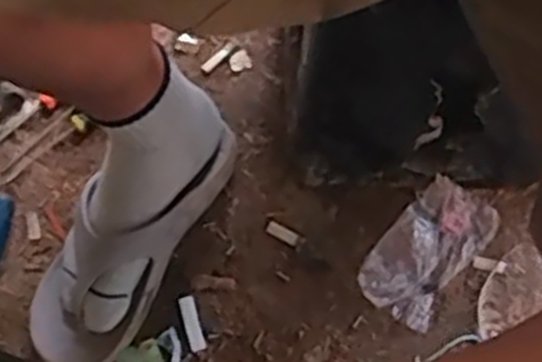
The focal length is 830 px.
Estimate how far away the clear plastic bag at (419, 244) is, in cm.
77.5
